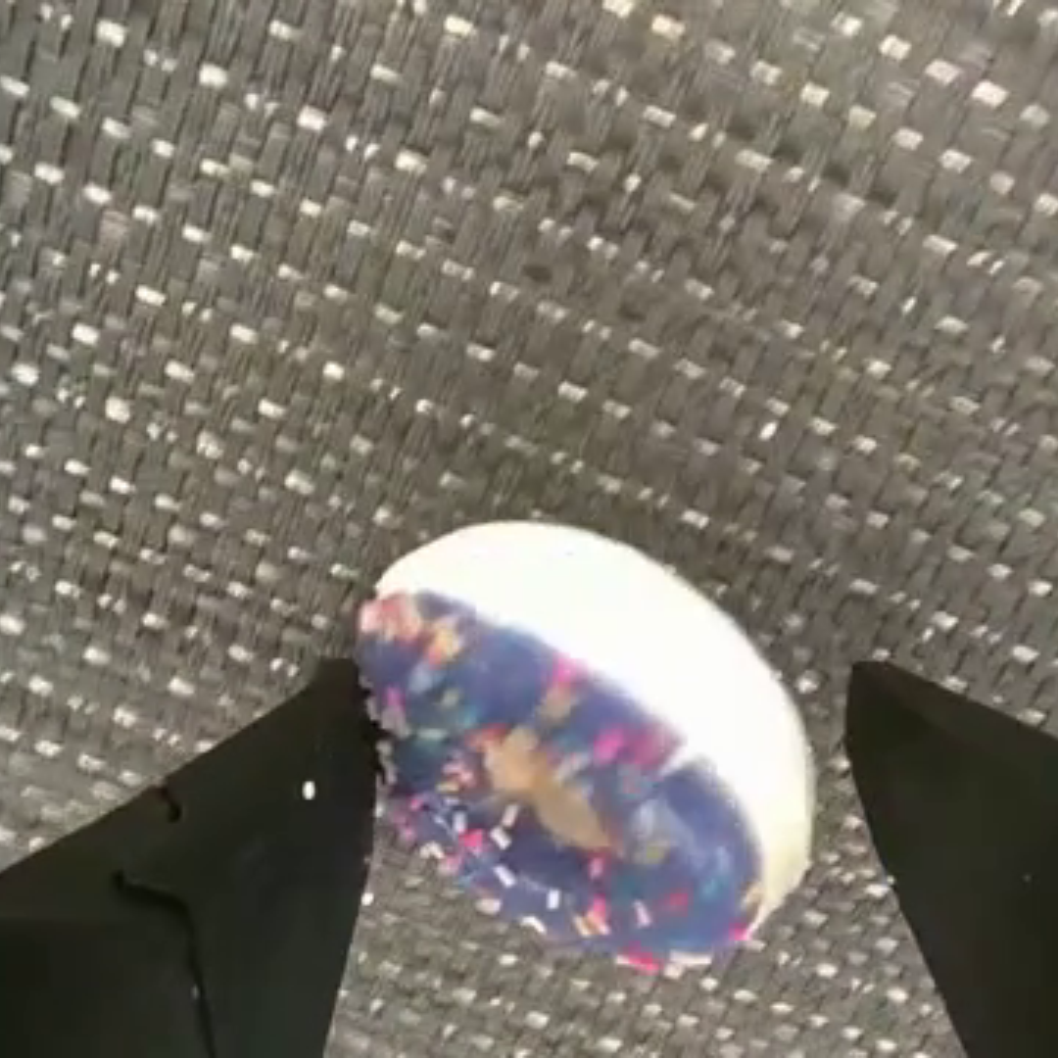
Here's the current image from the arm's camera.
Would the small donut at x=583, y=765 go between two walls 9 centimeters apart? Yes.
